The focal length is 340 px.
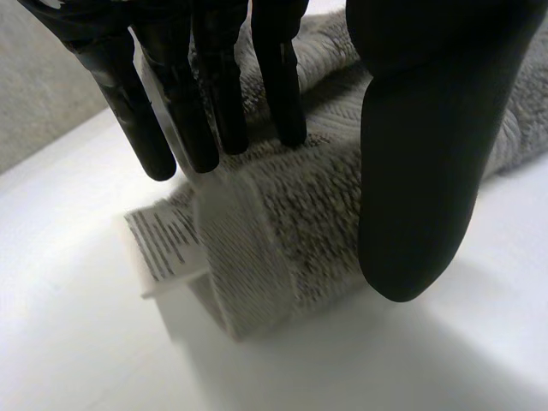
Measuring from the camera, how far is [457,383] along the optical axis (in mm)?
103

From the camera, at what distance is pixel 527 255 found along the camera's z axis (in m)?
0.128

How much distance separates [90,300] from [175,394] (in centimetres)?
9.1

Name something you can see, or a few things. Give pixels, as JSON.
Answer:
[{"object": "care label", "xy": [163, 244]}]

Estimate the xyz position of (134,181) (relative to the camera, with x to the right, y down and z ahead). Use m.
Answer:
(-0.120, -0.023, 0.287)

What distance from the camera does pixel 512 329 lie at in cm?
11.1

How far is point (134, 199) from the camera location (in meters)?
0.260

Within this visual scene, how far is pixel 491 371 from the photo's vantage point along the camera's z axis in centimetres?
10.4

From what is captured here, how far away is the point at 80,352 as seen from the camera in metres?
0.162

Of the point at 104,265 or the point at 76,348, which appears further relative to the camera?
the point at 104,265

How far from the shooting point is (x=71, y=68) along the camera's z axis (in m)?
0.525

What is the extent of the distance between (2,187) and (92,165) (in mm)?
182

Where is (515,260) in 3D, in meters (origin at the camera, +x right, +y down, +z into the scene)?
(0.092, 0.020, 0.128)

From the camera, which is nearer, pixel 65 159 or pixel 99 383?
pixel 99 383

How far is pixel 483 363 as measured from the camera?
4.16 inches

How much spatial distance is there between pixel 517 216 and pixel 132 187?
0.262 metres

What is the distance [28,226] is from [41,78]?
1.074 feet
